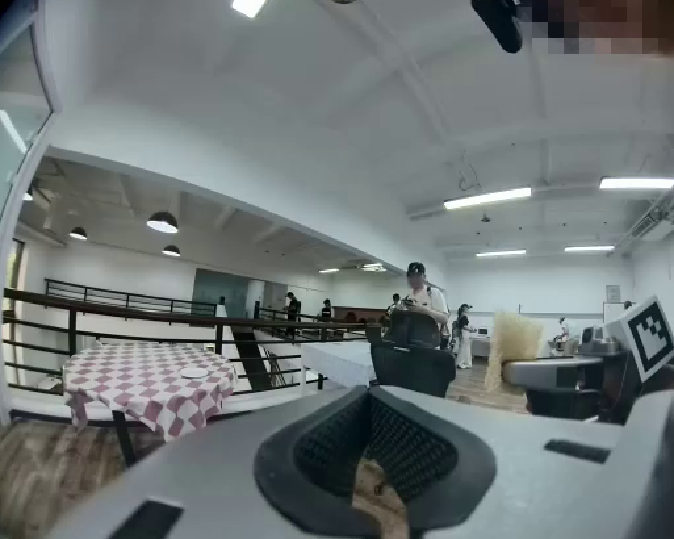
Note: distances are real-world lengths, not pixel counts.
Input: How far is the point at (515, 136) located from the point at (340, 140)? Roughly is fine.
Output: 239 centimetres
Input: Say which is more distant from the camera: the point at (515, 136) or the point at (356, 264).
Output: the point at (356, 264)
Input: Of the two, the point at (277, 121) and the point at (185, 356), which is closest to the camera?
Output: the point at (185, 356)
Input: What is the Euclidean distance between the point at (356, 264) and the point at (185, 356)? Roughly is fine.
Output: 540 centimetres
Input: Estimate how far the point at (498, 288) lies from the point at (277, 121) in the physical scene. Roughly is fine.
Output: 573 centimetres
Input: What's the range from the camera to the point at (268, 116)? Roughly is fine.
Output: 201 centimetres
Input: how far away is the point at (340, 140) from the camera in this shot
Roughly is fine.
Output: 267 centimetres
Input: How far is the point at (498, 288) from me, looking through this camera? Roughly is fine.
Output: 410 centimetres
